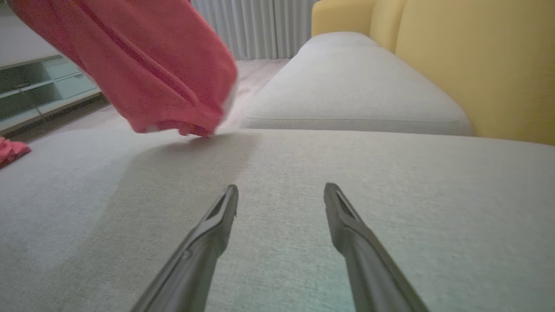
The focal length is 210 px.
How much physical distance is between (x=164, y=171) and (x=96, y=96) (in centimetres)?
255.9

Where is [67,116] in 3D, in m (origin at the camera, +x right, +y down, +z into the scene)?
(-1.854, -0.506, 1.809)

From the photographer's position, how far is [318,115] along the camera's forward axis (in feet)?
1.619

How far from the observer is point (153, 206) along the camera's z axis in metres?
0.211

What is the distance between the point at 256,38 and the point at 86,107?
248.7 centimetres

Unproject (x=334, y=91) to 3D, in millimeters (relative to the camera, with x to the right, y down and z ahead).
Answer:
(146, -210, 546)

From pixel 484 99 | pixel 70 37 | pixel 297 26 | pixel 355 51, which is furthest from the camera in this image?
pixel 297 26

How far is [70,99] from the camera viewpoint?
1.649 meters

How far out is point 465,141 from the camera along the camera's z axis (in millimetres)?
292

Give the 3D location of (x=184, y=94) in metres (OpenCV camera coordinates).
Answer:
(-0.117, -0.099, 0.267)

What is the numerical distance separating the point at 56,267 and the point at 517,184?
43.2cm

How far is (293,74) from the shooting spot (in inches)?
29.09

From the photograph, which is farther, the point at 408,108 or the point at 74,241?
the point at 408,108

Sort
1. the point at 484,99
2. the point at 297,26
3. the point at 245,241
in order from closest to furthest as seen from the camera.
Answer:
the point at 245,241
the point at 484,99
the point at 297,26

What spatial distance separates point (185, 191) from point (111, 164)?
0.503ft

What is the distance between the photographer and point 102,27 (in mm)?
219

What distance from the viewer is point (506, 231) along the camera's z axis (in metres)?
0.161

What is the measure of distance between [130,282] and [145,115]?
7.75 inches

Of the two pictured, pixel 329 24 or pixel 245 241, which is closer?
pixel 245 241

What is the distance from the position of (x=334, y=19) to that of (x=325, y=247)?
2.718m

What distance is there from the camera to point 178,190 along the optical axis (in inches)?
8.86

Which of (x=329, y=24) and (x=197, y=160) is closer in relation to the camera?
(x=197, y=160)

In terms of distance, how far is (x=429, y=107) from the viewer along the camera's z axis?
463 millimetres
